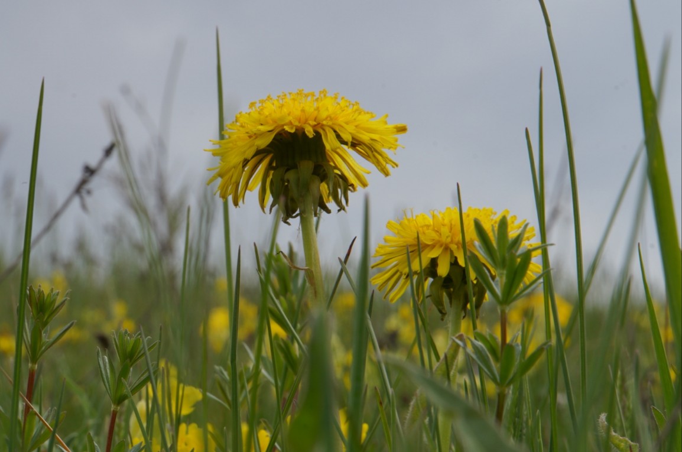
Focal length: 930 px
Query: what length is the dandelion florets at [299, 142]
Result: About 4.7 centimeters, I think.
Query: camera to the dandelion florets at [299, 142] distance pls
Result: I'd estimate 21.8 centimeters.
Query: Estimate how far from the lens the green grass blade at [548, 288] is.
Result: 19.2 centimeters, roughly.
